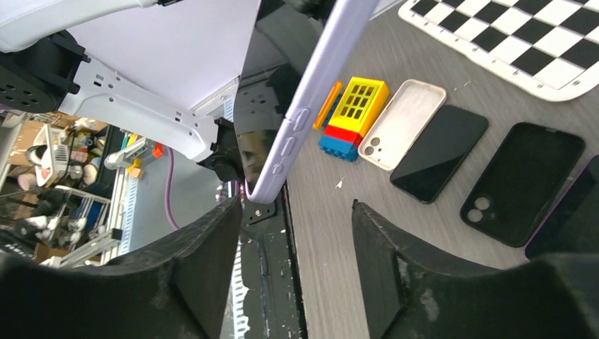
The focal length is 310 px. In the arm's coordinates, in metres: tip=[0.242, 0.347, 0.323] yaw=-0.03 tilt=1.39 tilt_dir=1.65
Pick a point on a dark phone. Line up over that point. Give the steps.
Dark phone: at (566, 234)
Where the gripper would land: (294, 204)
Error right in the image ~ 0.157 m
Error up in the image ~ 0.036 m, after correcting for the viewing angle (in raw pixels, the point is below the landing spot)
Image right, in the arm's axes = (cos(yaw), sin(yaw)) = (cos(-0.03), sin(-0.03)) = (1.000, -0.030)
Image up, in the arm's axes = (-sin(yaw), cos(yaw)) = (0.030, 1.000)
Move = error right * image right + error up * image up = 0.157 * (1.000, -0.030) + 0.036 * (0.030, 1.000) = (0.158, 0.031) m
Target = tip + move = (0.242, 0.347) + (0.158, 0.031) = (0.400, 0.378) m
Length of the move = sqrt(0.158**2 + 0.031**2) = 0.161 m
Lined up before the move (within 0.02 m)? 0.161 >= 0.02, so no
